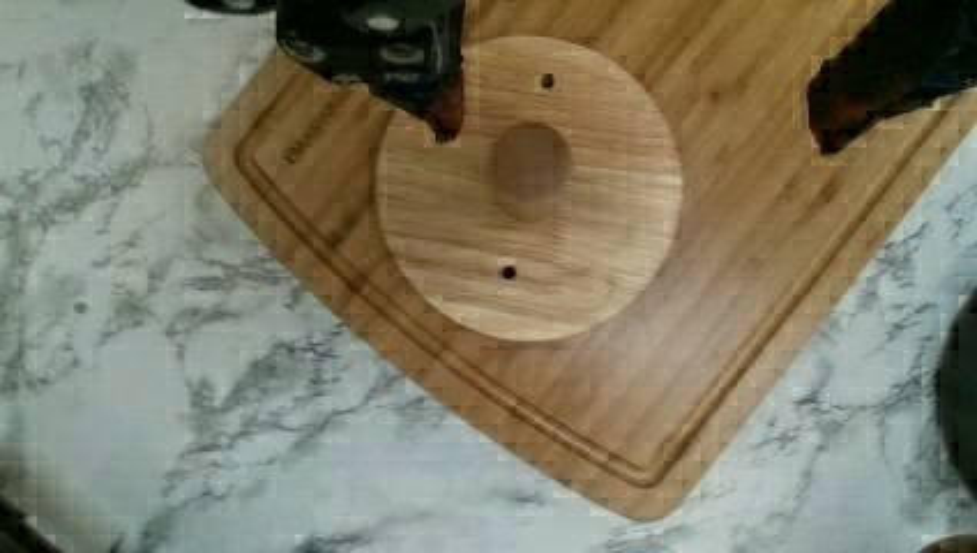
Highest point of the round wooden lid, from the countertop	11.2 centimeters
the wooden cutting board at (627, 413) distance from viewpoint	35.0 centimeters
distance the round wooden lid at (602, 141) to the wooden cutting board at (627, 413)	13.3 centimeters
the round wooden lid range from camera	32.9 centimeters
